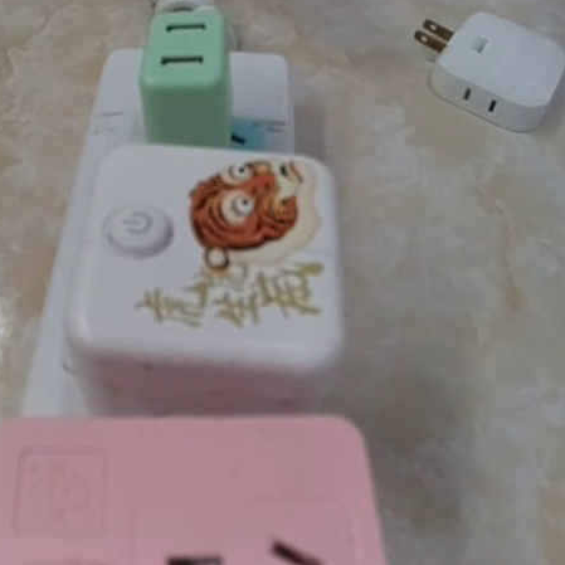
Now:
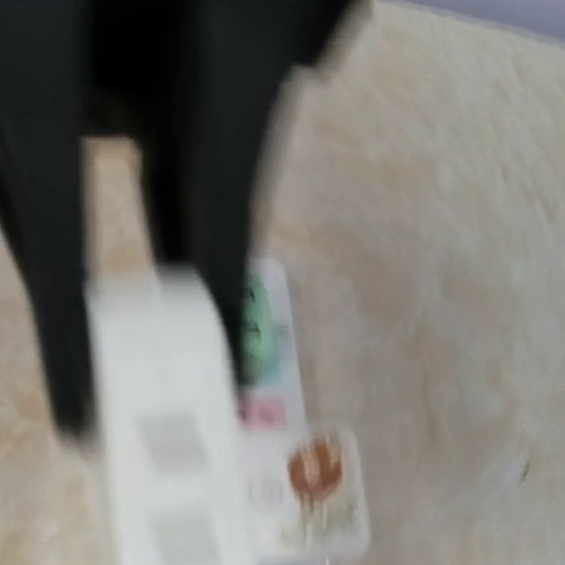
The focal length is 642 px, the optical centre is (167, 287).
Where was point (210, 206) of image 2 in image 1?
moved
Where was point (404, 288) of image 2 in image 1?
[480, 129]
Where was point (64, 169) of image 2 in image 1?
moved
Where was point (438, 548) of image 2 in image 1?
[512, 475]
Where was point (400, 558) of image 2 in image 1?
[444, 480]
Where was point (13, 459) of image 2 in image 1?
out of view
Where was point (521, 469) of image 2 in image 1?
out of view
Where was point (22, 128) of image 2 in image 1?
out of view
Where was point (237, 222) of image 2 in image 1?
moved
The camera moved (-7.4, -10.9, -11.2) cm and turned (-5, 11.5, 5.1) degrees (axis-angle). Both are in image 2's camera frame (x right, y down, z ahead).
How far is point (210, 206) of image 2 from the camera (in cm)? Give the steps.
In image 1: it moved, so can't triangulate
Depth by eye ≈ 9.3 cm
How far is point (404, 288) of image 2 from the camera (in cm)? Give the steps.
In image 1: (480, 129)
Lens distortion: too large to triangulate
Depth by eye ≈ 40.2 cm
